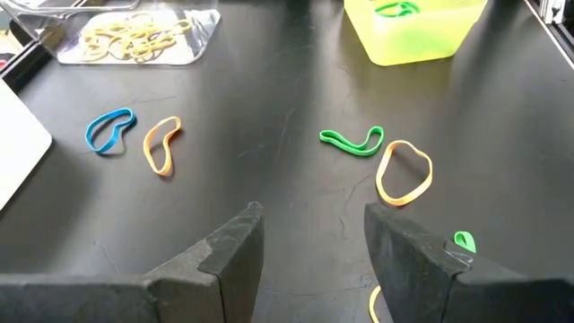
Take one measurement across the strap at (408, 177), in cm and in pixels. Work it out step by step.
Physical size: about 4.5 cm
Edge pixels: (380, 164), (427, 187)
Apparent size = sqrt((427 - 380)^2 + (187 - 164)^2) = 52 px
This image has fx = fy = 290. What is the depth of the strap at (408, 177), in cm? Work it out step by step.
Depth = focal length * physical size / apparent size = 290 * 4.5 / 52 = 25.1 cm
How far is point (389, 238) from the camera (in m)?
0.08
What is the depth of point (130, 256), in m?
0.24
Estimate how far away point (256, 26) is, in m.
0.44
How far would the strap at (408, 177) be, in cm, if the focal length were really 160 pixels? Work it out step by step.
Depth = focal length * physical size / apparent size = 160 * 4.5 / 52 = 13.8 cm
